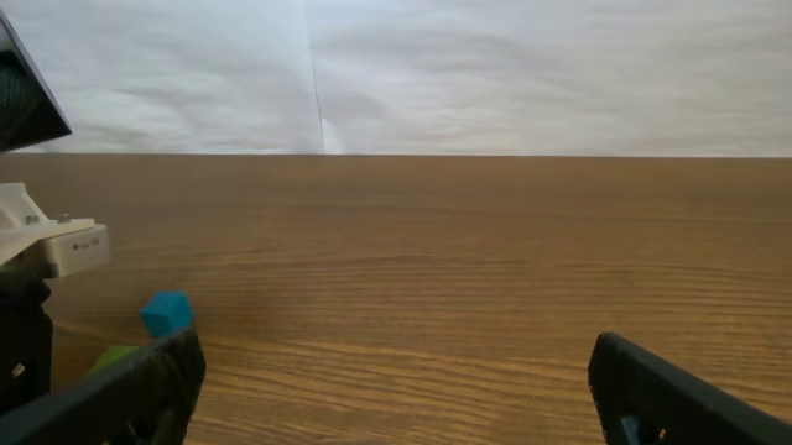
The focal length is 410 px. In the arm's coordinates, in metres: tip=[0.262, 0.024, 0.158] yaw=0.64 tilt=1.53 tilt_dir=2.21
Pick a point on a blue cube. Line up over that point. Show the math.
Blue cube: at (166, 313)
Where the gripper would land: below the picture
Offset right in the picture ≈ -0.198 m
Offset up in the picture ≈ 0.175 m
Picture right, in the arm's axes = (cos(yaw), sin(yaw)) = (cos(0.64), sin(0.64)) = (0.802, 0.597)
Picture up, in the arm's axes = (-sin(yaw), cos(yaw)) = (-0.597, 0.802)
Move = offset right × picture right + offset up × picture up = -0.198 × (0.802, 0.597) + 0.175 × (-0.597, 0.802) = (-0.263, 0.022) m
Target = tip + move = (0.262, 0.024) + (-0.263, 0.022) = (-0.001, 0.046) m
Distance to move = √((-0.263)² + 0.022²) = 0.264 m
Already lined up (within 0.02 m)? 0.264 ≥ 0.02, so no
